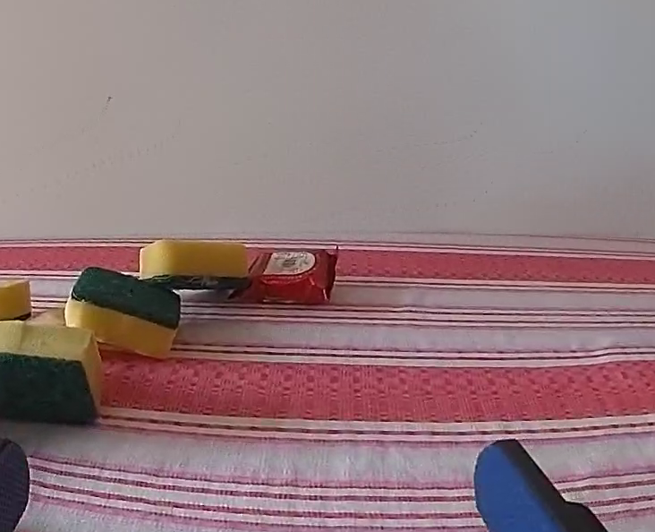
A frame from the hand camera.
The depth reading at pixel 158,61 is 0.44 m.
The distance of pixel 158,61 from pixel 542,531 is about 0.45 m.
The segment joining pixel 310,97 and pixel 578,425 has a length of 0.33 m.
